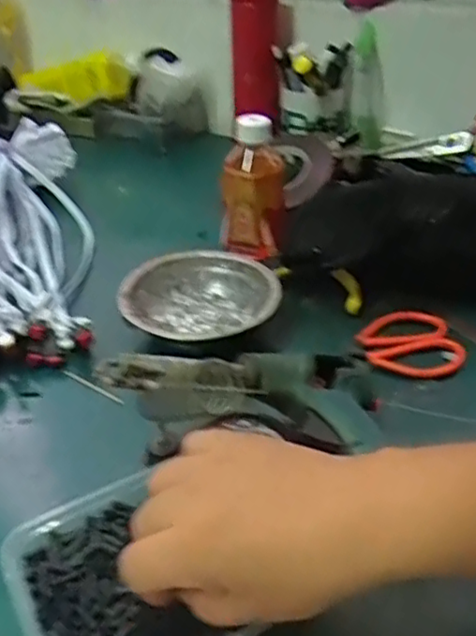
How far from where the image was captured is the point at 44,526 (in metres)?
0.355

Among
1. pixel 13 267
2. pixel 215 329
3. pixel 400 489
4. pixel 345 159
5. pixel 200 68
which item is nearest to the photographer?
pixel 400 489

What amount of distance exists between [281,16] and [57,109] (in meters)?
0.337

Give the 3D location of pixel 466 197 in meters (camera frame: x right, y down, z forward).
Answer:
(0.189, -0.100, 0.537)

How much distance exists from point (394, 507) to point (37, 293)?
39.1 cm

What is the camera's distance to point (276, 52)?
73.8 cm

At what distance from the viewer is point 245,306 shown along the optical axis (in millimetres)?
559

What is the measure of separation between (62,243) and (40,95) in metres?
0.352

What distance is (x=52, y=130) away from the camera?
0.745m

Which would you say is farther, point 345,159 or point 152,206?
point 152,206

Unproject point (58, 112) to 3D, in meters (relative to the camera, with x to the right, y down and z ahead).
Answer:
(-0.249, -0.285, 0.892)

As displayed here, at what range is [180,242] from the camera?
904 millimetres

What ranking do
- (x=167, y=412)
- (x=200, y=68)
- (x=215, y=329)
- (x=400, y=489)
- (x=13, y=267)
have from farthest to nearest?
(x=200, y=68) > (x=13, y=267) > (x=215, y=329) > (x=167, y=412) > (x=400, y=489)

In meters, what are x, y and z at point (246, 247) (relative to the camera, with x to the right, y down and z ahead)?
(0.009, -0.068, 0.625)

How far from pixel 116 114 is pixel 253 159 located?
32.0 centimetres

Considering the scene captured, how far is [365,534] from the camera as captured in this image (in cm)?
26.1

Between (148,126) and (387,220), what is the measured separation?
1.255ft

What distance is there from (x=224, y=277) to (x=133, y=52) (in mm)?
473

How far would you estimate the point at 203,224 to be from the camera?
0.872 metres

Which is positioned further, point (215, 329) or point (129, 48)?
point (129, 48)

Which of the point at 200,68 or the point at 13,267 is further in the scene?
the point at 200,68

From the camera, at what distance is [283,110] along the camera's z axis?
0.772 metres

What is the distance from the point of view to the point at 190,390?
1.285 feet
